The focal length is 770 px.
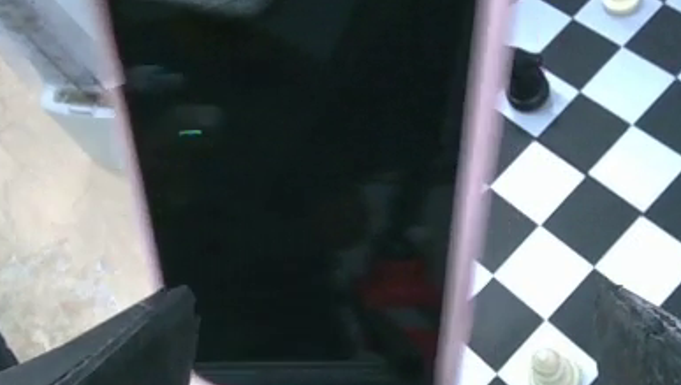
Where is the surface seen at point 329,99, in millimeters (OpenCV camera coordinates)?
(-2, -16, 131)

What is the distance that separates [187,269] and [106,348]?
0.209 feet

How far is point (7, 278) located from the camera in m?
0.54

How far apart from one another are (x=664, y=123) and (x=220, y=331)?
0.953 feet

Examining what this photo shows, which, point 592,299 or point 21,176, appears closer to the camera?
point 592,299

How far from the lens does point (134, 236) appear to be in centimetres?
50.8

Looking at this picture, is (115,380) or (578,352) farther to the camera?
(578,352)

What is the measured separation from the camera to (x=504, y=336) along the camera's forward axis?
36.9 centimetres

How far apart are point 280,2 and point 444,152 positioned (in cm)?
3.6

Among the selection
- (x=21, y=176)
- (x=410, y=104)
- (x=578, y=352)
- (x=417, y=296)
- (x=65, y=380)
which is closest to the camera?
(x=65, y=380)

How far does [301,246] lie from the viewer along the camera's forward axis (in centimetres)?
15.4

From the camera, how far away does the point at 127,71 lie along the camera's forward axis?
5.81 inches

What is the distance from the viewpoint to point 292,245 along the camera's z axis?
6.07 inches

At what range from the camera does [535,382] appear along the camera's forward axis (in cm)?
34.8

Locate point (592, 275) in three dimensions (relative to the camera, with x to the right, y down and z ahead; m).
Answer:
(0.123, 0.040, 0.365)

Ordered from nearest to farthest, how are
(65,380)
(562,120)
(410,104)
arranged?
(65,380), (410,104), (562,120)

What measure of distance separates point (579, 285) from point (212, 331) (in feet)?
0.77

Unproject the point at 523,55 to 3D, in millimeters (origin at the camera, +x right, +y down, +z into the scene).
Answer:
(97, -72, 398)

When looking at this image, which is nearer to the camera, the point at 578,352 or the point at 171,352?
the point at 171,352

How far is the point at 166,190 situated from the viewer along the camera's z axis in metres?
0.16

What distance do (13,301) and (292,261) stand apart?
426 millimetres

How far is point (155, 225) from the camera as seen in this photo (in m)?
0.17

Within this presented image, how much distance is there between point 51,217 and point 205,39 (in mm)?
446
